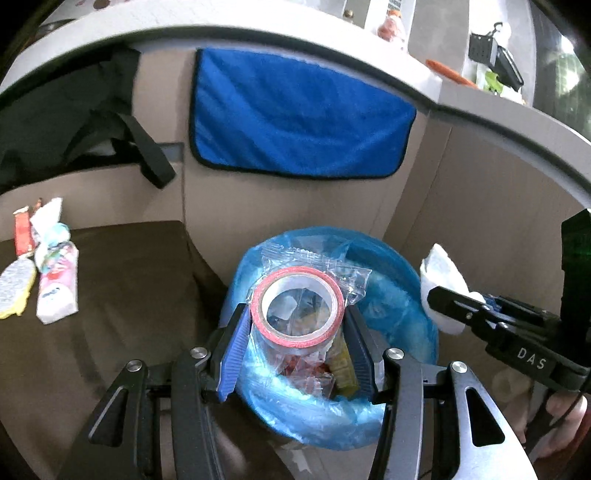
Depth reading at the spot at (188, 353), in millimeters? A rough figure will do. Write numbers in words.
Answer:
seventy-two millimetres
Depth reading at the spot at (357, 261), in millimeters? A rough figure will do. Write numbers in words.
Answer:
two hundred ninety-four millimetres
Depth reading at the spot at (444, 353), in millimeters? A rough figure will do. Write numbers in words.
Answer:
three hundred forty-two millimetres
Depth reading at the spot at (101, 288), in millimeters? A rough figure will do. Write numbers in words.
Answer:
one hundred eighty-three millimetres
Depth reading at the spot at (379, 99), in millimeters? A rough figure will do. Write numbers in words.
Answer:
two hundred eighty-three millimetres
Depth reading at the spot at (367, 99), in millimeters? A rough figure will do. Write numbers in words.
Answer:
two hundred seventy-nine millimetres
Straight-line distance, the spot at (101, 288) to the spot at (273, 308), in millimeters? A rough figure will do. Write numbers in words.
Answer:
two hundred ten millimetres
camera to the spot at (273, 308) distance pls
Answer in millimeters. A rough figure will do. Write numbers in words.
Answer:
one hundred thirty-three millimetres
